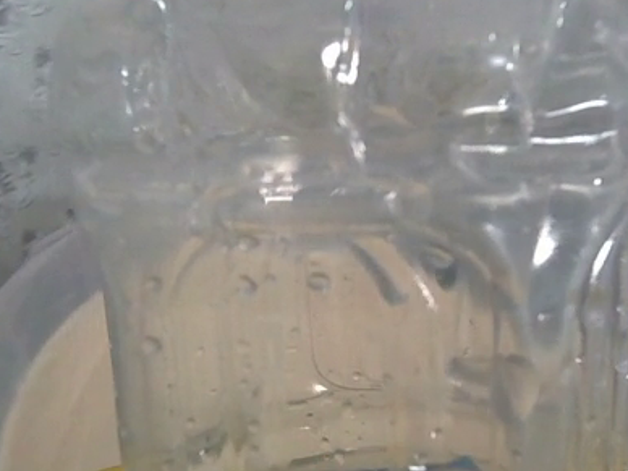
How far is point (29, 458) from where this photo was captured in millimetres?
220

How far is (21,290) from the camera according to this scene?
24.0 cm

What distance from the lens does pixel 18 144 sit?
408 millimetres

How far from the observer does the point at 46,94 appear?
1.310 ft

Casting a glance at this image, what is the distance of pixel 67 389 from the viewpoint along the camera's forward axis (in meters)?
0.240

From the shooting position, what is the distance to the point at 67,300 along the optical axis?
25.5 centimetres

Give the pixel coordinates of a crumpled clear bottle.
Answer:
[374,326]

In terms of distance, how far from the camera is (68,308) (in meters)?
0.253

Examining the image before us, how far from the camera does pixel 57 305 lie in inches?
9.82
